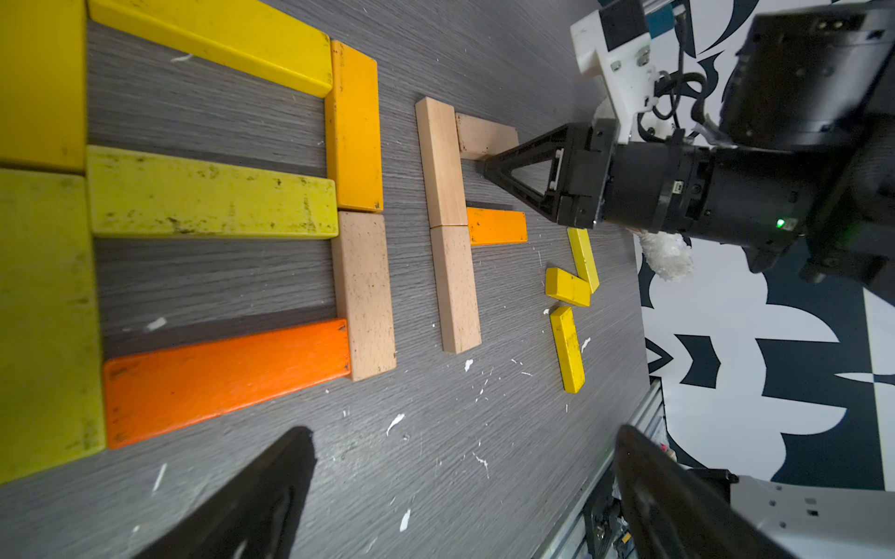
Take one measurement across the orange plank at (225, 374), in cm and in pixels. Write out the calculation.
Real span ≈ 2.8 cm
Endpoints: (219, 341), (232, 411)
Span in the image = √((232 - 219)² + (411 - 341)²) = 71 px
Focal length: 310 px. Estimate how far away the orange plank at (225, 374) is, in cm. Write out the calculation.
Distance = focal length · real span / span in the image = 310 · 2.8 / 71 = 12.2 cm
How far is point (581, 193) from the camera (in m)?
0.21
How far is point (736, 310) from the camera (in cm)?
58.5
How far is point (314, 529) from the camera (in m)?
0.17
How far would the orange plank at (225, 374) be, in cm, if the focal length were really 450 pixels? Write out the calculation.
Distance = focal length · real span / span in the image = 450 · 2.8 / 71 = 17.7 cm
